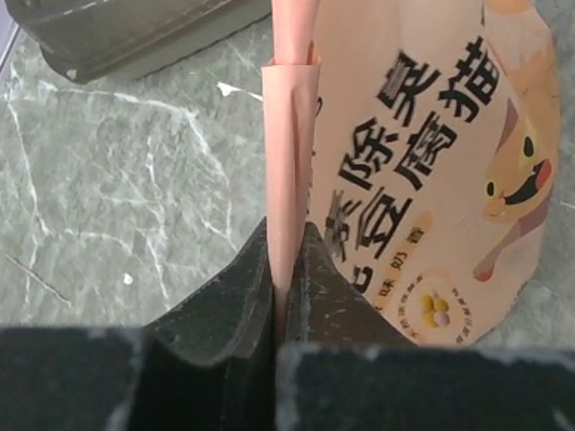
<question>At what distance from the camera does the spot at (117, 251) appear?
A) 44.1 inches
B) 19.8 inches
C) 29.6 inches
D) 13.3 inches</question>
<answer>B</answer>
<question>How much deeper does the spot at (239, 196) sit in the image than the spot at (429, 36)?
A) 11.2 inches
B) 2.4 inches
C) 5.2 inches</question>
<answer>A</answer>
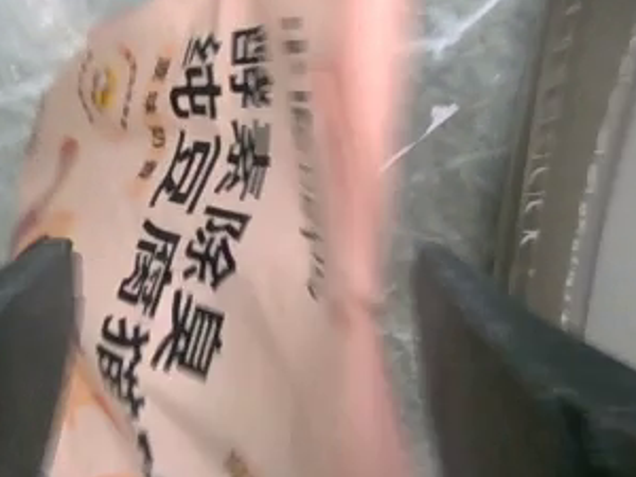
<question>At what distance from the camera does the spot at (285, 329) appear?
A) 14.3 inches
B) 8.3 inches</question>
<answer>B</answer>
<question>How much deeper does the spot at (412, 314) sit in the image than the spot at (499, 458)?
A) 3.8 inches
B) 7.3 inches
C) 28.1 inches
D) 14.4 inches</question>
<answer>D</answer>
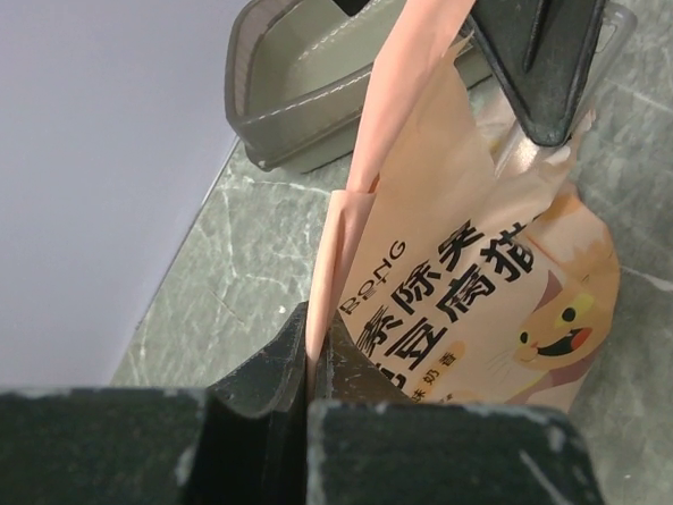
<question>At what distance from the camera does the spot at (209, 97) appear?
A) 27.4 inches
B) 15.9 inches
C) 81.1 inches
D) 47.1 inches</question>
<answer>A</answer>
